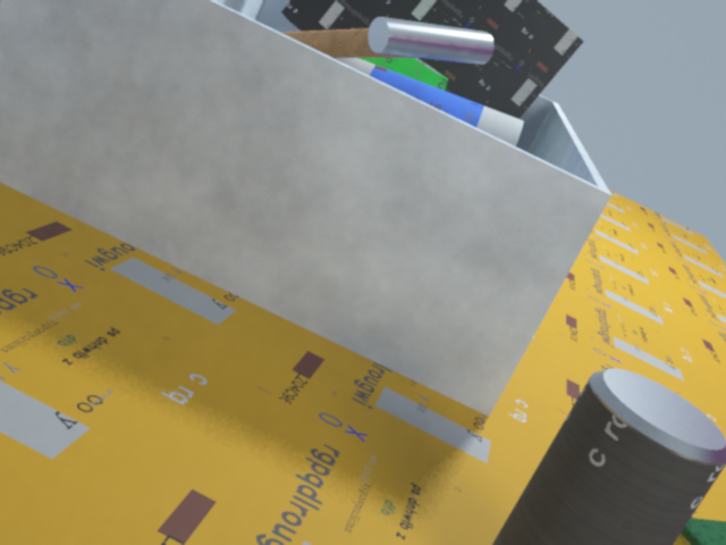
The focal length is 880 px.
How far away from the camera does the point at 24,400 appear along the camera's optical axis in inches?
15.84

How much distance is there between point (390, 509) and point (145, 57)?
320mm

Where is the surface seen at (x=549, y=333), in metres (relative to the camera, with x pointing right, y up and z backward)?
(0.175, -0.057, -0.821)

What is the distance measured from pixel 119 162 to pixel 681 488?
1.329ft

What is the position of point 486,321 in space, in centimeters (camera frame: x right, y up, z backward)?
(8.1, -3.3, -57.7)

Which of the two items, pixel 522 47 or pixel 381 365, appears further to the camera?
pixel 522 47

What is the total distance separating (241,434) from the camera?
0.450m

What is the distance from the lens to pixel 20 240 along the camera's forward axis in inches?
21.29

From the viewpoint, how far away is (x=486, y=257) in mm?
565

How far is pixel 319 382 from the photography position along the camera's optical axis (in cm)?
53.7

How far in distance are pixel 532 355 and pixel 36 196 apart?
0.408 metres

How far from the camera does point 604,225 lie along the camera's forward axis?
1.503m

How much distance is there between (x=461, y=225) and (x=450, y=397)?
0.120m

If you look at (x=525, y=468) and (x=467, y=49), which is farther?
(x=467, y=49)

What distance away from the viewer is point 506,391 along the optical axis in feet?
2.130

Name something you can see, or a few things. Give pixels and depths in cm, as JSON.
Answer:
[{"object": "hammer", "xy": [401, 41], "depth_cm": 67.1}]

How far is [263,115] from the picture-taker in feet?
1.846
